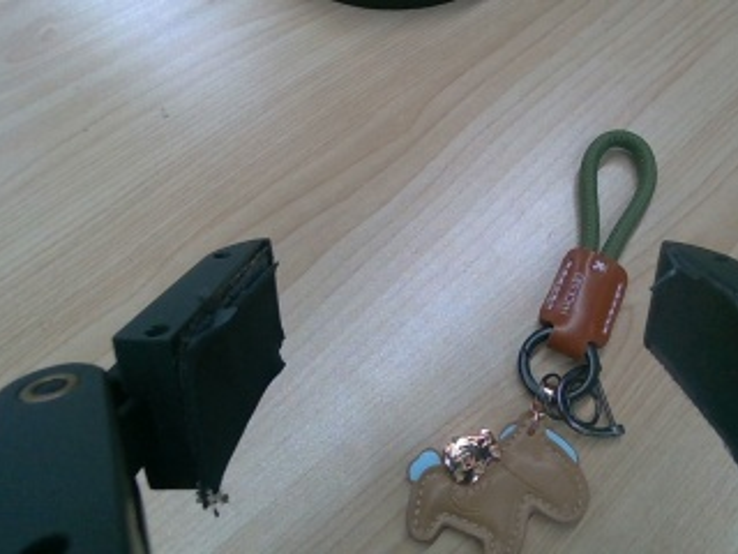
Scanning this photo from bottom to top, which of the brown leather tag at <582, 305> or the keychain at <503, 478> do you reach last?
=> the brown leather tag
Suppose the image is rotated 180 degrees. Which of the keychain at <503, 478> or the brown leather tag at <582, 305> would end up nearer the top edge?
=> the keychain
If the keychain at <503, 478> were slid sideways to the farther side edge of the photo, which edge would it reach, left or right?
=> left
